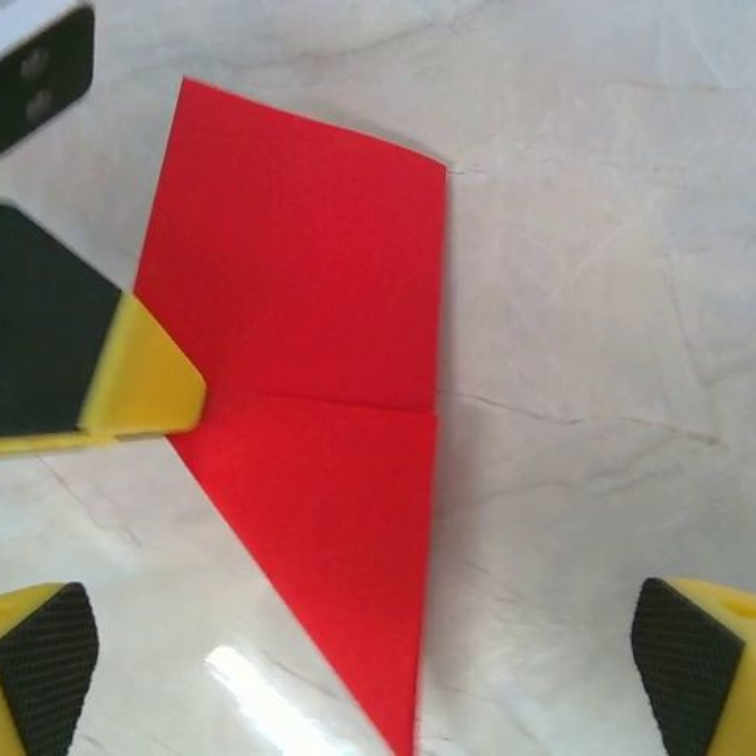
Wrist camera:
Looking down the gripper's axis, the fingertips are behind the red paper @ (292, 260) by 14.1 cm.
The sideways correction needed to align the end effector with the red paper @ (292, 260) is 2.3 cm left.
